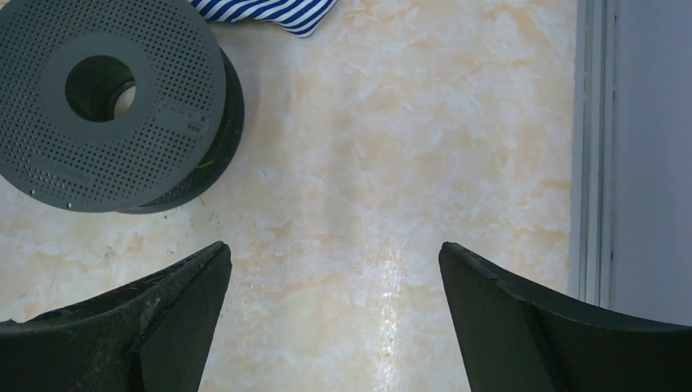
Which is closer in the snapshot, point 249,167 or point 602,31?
point 249,167

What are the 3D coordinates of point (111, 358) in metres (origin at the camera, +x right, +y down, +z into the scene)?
(-0.048, 0.033, 0.071)

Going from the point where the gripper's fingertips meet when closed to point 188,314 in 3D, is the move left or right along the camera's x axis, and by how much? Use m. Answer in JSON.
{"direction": "left", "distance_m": 0.044}

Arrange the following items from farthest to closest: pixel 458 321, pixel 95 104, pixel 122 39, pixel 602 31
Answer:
pixel 602 31 > pixel 95 104 > pixel 122 39 > pixel 458 321

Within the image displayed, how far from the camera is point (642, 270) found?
361mm

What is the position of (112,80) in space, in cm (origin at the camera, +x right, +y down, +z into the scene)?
(-21.1, -10.6, 31.4)

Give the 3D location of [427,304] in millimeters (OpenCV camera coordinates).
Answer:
(79, 103, 344)

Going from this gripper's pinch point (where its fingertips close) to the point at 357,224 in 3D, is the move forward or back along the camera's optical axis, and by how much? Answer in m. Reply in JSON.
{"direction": "forward", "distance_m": 0.198}

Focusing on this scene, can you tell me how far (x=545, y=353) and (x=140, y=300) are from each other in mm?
92

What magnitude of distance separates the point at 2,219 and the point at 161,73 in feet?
0.724

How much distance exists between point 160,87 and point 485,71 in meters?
0.307

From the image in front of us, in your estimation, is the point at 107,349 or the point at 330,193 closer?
the point at 107,349

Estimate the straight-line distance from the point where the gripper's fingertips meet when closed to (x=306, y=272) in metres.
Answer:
0.202

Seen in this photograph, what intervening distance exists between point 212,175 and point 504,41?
328 millimetres

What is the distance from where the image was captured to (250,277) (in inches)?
13.34

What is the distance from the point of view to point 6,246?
1.086 ft

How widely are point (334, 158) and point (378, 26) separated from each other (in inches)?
5.72

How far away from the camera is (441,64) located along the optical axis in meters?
0.362

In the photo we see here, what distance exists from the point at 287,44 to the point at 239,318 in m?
0.274

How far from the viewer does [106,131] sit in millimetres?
277

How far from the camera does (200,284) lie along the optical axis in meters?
0.115

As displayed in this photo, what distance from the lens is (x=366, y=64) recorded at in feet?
1.176

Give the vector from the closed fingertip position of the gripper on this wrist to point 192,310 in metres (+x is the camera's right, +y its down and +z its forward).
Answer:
(-0.044, 0.015, -0.040)

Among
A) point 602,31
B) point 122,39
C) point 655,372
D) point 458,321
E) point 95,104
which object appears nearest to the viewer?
point 655,372

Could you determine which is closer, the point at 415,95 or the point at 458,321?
the point at 458,321

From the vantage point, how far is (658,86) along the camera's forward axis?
36.1 cm

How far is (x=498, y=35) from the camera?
0.366m
